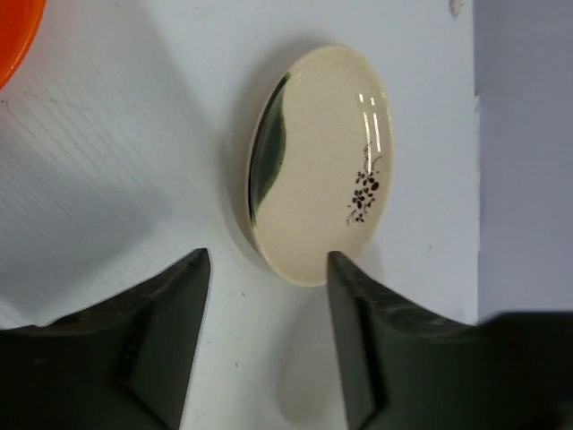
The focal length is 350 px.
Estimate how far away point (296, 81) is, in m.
0.199
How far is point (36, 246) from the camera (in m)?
0.128
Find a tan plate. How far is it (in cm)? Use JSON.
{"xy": [319, 175], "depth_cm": 23.9}
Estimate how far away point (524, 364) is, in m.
0.036
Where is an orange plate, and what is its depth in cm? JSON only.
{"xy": [21, 15], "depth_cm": 10.1}
